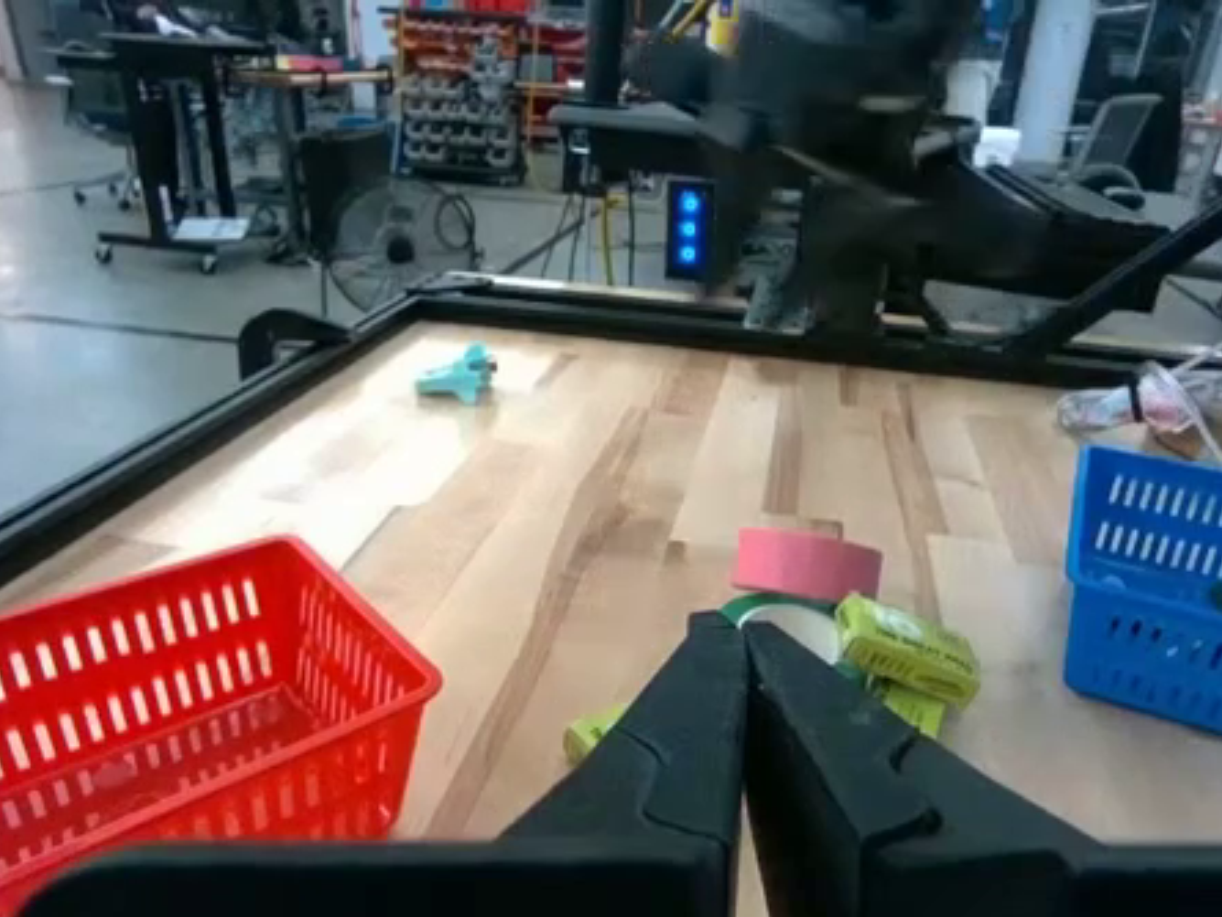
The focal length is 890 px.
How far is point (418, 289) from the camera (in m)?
0.774
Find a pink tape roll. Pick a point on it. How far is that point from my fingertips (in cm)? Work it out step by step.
Where the fingertips would meet: pixel (740, 658), depth ≈ 11.0 cm
Pink tape roll: pixel (800, 564), depth ≈ 34.6 cm
Forward = object depth − fingertip depth = 34.6 − 11.0 = 23.6 cm
Right of the fingertips ≈ 4.5 cm
Down from the fingertips ≈ 0.5 cm
Straight-line distance = √(forward² + right² + down²) = √(23.6² + 4.5² + 0.5²) = 24.0 cm
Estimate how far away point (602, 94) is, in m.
1.147
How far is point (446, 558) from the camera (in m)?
0.432
